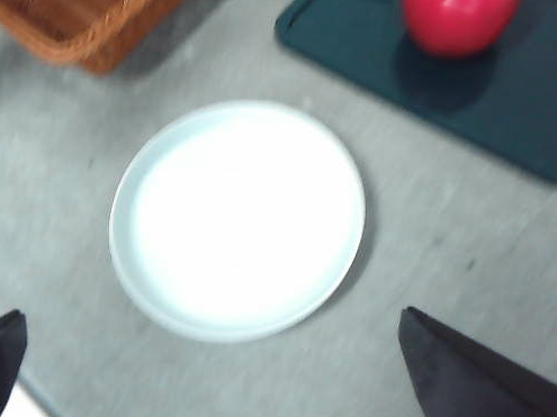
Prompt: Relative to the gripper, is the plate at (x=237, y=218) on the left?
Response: No

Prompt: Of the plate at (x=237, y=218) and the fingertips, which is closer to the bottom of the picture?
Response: The fingertips are closer to the bottom edge than the plate at (x=237, y=218).

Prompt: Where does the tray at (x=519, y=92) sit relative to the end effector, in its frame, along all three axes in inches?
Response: You'd move 8.7 inches right, 0.5 inches up and 10.5 inches forward.

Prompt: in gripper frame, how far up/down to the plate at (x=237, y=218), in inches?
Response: The gripper's vertical error to the plate at (x=237, y=218), expressed in its own frame, is 3.0 inches down.

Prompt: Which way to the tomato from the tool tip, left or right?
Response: Confirmed: right.

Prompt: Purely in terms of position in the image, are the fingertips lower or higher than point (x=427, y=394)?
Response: The fingertips are higher in the image.

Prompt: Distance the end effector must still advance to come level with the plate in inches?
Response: About 9.6 inches.

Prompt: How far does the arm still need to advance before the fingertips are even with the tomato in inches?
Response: About 10.4 inches.

